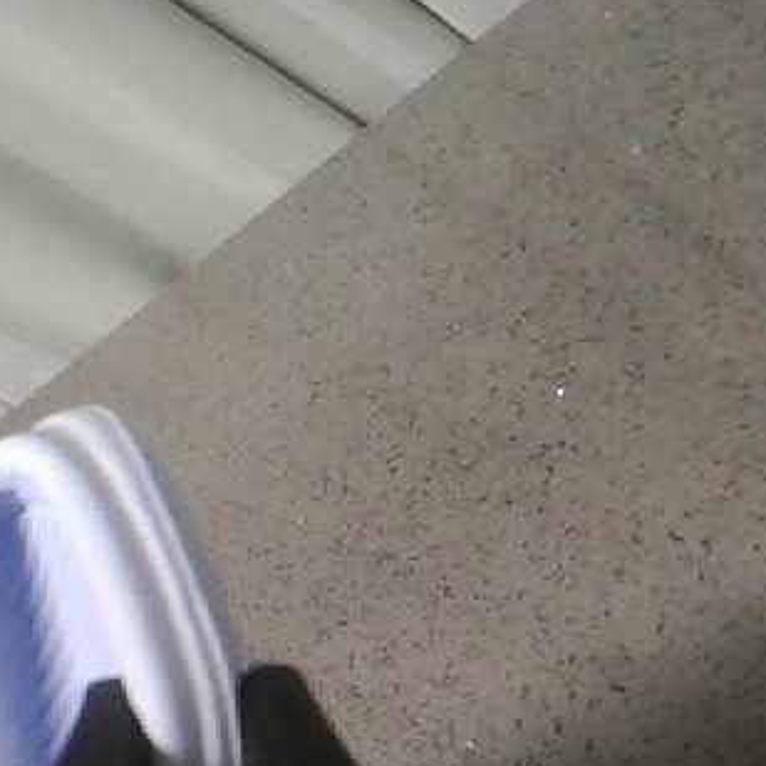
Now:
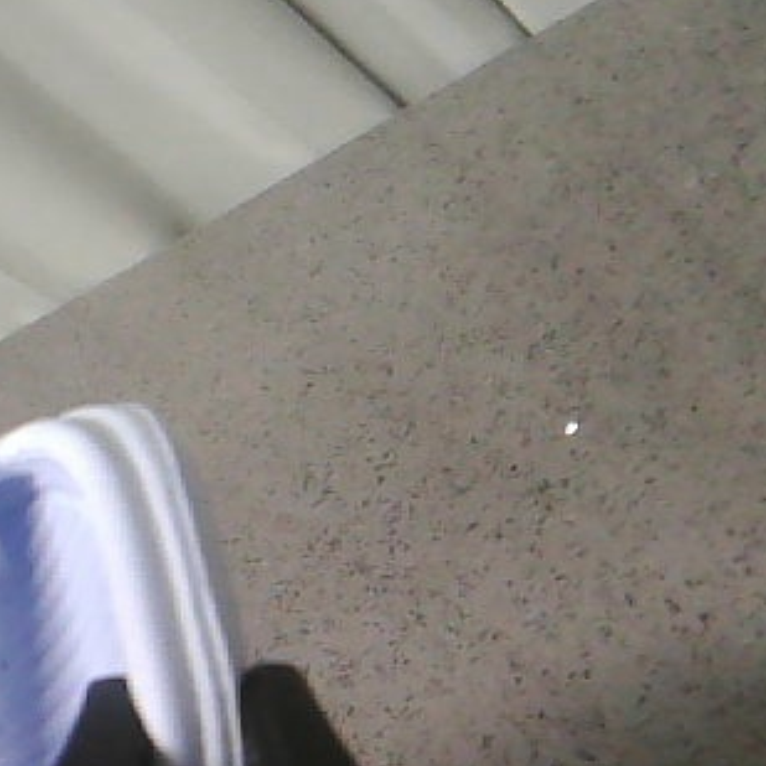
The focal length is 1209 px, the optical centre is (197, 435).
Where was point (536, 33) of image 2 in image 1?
[476, 39]
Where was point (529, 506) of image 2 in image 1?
[532, 471]
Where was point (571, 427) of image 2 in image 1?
[559, 392]
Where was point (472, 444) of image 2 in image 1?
[472, 424]
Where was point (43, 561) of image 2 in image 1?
moved
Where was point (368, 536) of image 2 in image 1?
[389, 525]
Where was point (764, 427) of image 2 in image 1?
[733, 362]
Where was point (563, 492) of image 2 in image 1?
[561, 452]
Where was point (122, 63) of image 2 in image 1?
[96, 125]
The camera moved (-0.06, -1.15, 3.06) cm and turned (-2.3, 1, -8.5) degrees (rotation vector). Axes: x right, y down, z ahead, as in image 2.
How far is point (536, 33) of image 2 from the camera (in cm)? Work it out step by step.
Match in image 1: (476, 39)
Lens distortion: small
Without the rotation = (476, 39) rotated by (2.3, -1, 8.5) degrees = (517, 31)
Parallax in x = 517 − 536 = -19 px
Pixels from centre = 517 − 197 = 320 px
Depth = (focal length × move right − pixels from centre × move ahead) / parallax = (1209 × (-0.06) − 320 × 3.06) / (-19) = (-72.54 − 979.2) / (-19) = -1051.74 / (-19) = 55.4 cm
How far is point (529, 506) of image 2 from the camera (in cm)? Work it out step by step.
Match in image 1: (532, 471)
Lens distortion: small
Without the rotation = (532, 471) rotated by (2.3, -1, 8.5) degrees = (504, 470)
Parallax in y = 470 − 506 = -36 px
Pixels from centre = 470 − 435 = 35 px
Depth = (focal length × move down − pixels from centre × move ahead) / parallax = (1209 × (-1.15) − 35 × 3.06) / (-36) = (-1390.35 − 107.1) / (-36) = -1497.45 / (-36) = 41.6 cm
